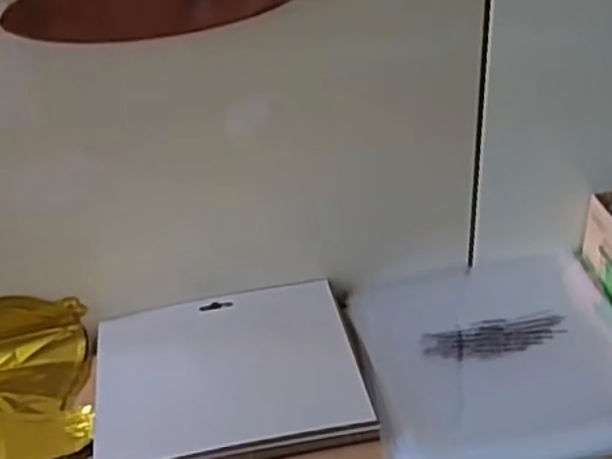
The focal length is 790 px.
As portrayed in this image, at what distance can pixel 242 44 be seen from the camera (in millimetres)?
889

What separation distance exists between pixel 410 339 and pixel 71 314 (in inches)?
10.88

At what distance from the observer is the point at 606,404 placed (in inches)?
22.39

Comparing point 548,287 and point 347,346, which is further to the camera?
point 548,287

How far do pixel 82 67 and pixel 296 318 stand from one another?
41.0 cm

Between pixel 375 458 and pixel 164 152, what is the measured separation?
0.487 m

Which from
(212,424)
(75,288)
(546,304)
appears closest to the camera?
(212,424)

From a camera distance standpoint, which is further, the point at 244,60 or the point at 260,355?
the point at 244,60

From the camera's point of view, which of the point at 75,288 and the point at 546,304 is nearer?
the point at 546,304

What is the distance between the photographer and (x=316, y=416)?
0.567m

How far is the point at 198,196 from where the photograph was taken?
3.001 feet

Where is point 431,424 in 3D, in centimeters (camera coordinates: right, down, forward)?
(8.9, 13.9, 56.1)

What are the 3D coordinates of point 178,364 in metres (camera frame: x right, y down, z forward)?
(-0.099, 0.105, 0.614)

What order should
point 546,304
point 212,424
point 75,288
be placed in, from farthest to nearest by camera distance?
point 75,288
point 546,304
point 212,424

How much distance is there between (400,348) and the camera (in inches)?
24.53

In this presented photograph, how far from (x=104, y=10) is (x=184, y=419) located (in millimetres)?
289

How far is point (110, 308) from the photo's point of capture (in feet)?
2.945

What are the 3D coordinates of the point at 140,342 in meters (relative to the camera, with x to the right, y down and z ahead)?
(-0.132, 0.090, 0.633)

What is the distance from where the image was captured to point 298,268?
721mm

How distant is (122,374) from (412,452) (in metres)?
0.226

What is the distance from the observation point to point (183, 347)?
0.629 meters

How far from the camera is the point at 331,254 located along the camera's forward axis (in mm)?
732

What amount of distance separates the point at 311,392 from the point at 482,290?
0.635ft
